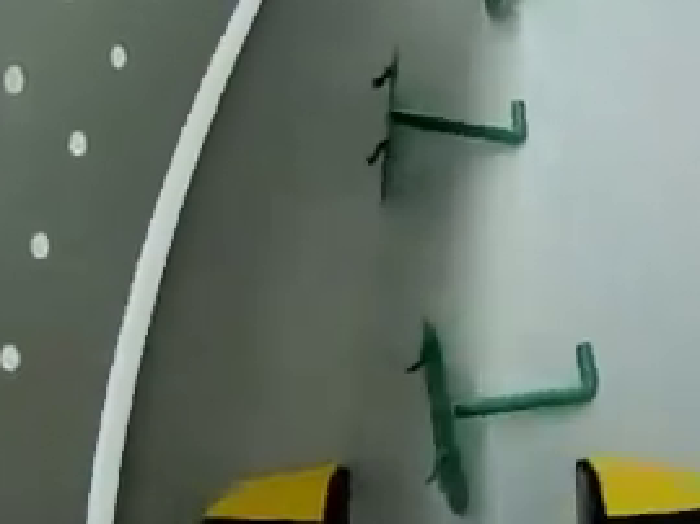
depth from camera for the surface at column 180, row 3
Give it in centimetres. Roughly is fine.
Answer: About 15 cm
depth from camera for the surface at column 50, row 312
Give it in centimetres. Roughly is fine.
Answer: About 12 cm
depth from camera for the surface at column 382, row 278
Give it in centimetres. Roughly is fine.
Answer: About 15 cm
depth from camera for the surface at column 283, row 398
Give it in centimetres. Roughly is fine.
Answer: About 14 cm
